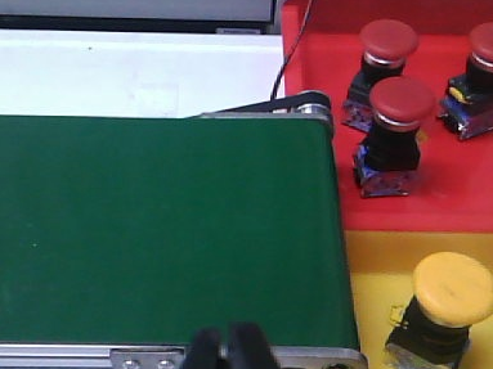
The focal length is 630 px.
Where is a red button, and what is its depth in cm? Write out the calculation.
Position in the image: (389, 39)
Edges: (362, 40), (417, 40)
Size in the image = 417 − 362 = 55 px
Actual size ≈ 3.5 cm
Distance from the camera = focal length × actual size ÷ size in the image = 630 × 3.5 ÷ 55 = 40.1 cm
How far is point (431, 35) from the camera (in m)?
0.54
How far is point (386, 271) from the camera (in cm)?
38.6
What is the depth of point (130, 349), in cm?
28.1
